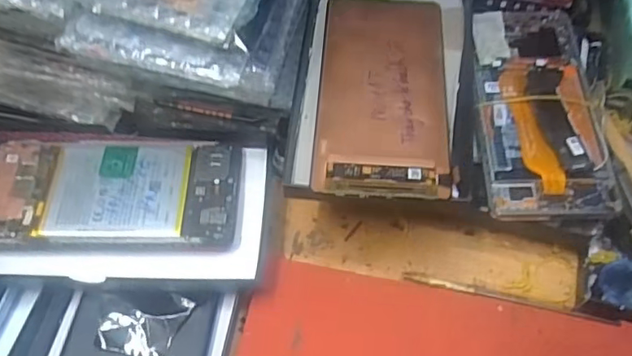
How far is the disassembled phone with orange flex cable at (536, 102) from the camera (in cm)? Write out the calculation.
Endpoints: (510, 10), (549, 220)
Real span ≈ 13.3 cm
Span in pixels = √((549 - 510)² + (220 - 10)²) = 214 px
Focal length ≈ 540 px
Distance = focal length × real span / span in pixels = 540 × 13.3 / 214 = 33.6 cm
